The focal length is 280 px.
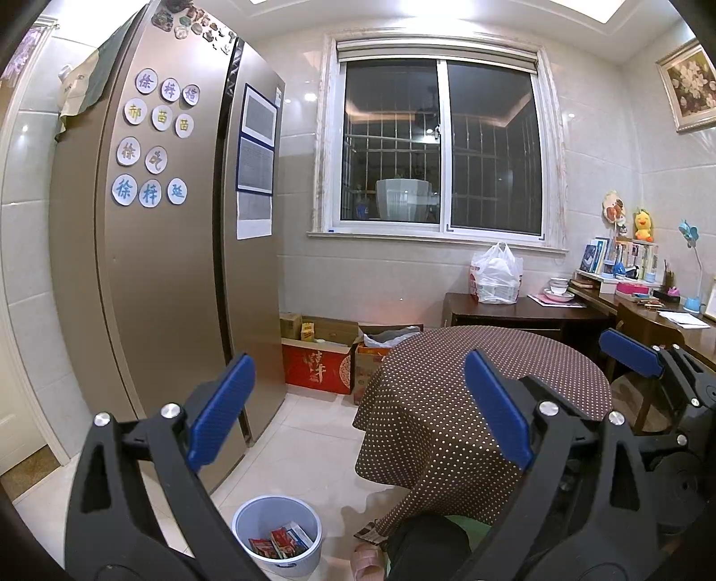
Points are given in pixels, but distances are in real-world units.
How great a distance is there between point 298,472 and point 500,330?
37.39 inches

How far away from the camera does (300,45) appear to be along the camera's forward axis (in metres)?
1.369

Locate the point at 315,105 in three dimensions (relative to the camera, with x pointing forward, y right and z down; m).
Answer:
(1.446, -0.270, -1.063)

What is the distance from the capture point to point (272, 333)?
1.258 meters

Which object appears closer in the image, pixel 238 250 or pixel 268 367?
pixel 238 250

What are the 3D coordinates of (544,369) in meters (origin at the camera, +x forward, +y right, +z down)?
(0.506, 0.426, 0.210)

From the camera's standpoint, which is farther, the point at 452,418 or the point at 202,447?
the point at 452,418

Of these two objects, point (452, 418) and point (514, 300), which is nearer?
point (452, 418)

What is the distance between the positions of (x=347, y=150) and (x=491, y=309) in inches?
48.67

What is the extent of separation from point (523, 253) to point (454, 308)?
0.604m

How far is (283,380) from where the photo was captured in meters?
1.395

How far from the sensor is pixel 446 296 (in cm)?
141.9

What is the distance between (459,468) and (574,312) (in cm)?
121.5

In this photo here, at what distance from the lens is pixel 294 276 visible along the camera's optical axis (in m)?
1.669

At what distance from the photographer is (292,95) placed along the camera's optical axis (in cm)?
145.7

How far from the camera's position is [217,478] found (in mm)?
745

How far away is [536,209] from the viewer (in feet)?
4.593
